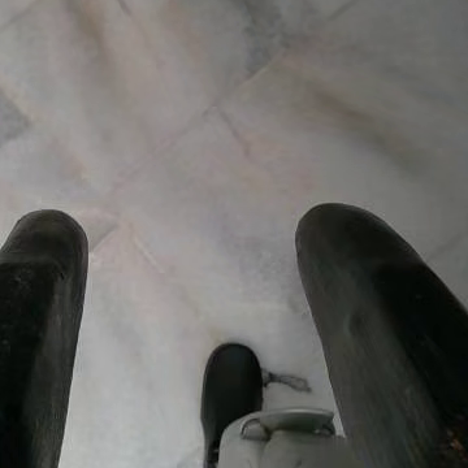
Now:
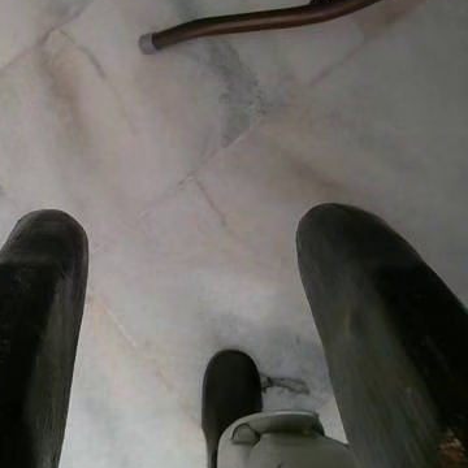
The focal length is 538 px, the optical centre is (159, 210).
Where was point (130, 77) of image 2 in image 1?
[154, 12]
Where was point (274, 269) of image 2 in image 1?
[298, 196]
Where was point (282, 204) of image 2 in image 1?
[305, 133]
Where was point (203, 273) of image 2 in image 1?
[227, 200]
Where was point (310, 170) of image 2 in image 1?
[332, 100]
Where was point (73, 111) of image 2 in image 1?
[98, 46]
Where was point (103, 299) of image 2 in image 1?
[129, 226]
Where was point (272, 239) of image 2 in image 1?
[295, 167]
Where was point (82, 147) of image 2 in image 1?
[108, 80]
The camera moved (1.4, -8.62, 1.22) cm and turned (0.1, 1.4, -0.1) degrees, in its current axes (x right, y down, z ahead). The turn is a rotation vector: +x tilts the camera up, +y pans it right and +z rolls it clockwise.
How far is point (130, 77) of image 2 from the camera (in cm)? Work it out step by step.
Same point in image 1: (154, 12)
Lens distortion: small
Corrected for the turn = (154, 12) rotated by (-0.1, -1.4, 0.1) degrees = (141, 13)
Disparity in y = 13 − 77 = -64 px
Pixels from centre = 13 − 210 = -197 px
Depth = (focal length × move down − pixels from centre × move ahead) / disparity = (538 × (-8.62) − (-197) × 1.22) / (-64) = (-4637.56 − (-240.34)) / (-64) = -4397.22 / (-64) = 68.7 cm
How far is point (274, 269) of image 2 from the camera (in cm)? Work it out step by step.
Same point in image 1: (298, 196)
Lens distortion: small
Corrected for the turn = (298, 196) rotated by (-0.1, -1.4, 0.1) degrees = (284, 197)
Disparity in y = 197 − 269 = -72 px
Pixels from centre = 197 − 210 = -13 px
Depth = (focal length × move down − pixels from centre × move ahead) / disparity = (538 × (-8.62) − (-13) × 1.22) / (-72) = (-4637.56 − (-15.86)) / (-72) = -4621.7 / (-72) = 64.2 cm
